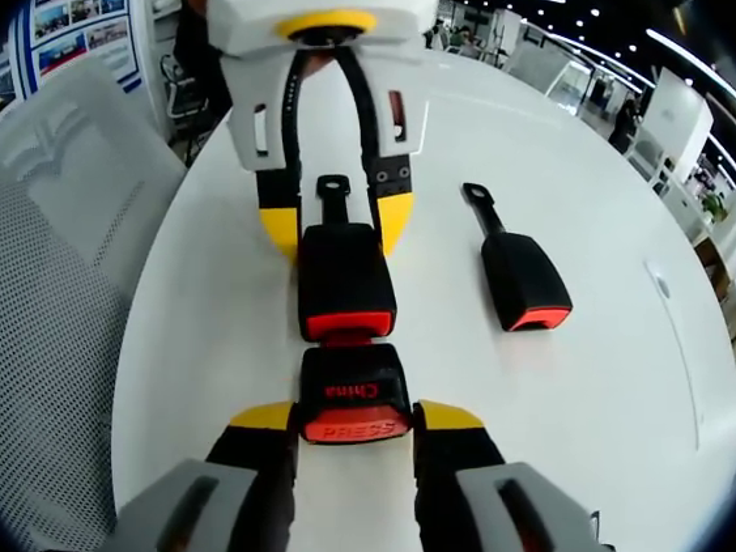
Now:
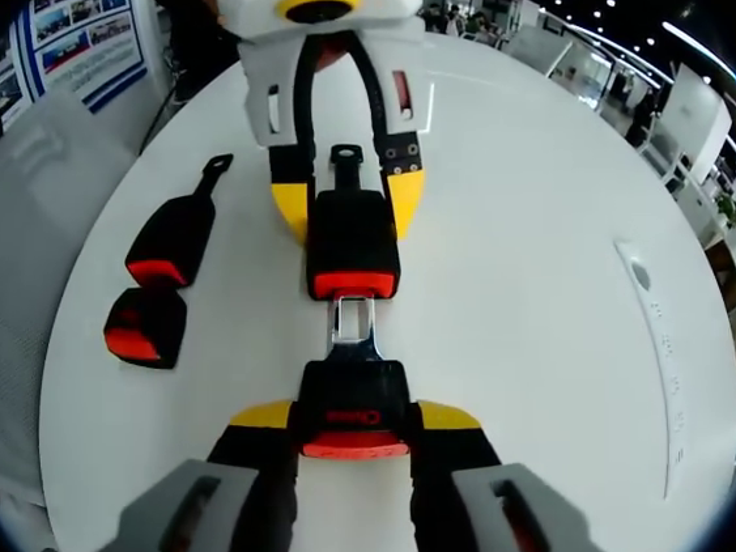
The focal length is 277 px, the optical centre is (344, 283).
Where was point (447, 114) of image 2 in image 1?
[510, 149]
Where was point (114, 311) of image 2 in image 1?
[313, 387]
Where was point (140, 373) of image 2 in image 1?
[333, 452]
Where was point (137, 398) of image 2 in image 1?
[337, 483]
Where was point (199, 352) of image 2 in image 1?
hidden
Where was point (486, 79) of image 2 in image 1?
[513, 106]
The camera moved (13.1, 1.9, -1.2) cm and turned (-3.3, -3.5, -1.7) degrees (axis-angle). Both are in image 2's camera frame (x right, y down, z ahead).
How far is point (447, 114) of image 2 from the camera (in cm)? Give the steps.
Match in image 1: (510, 149)
Lens distortion: too large to triangulate
Depth ≈ 30.2 cm
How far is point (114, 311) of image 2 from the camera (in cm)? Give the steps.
Match in image 1: (313, 387)
Lens distortion: too large to triangulate
Depth ≈ 12.3 cm
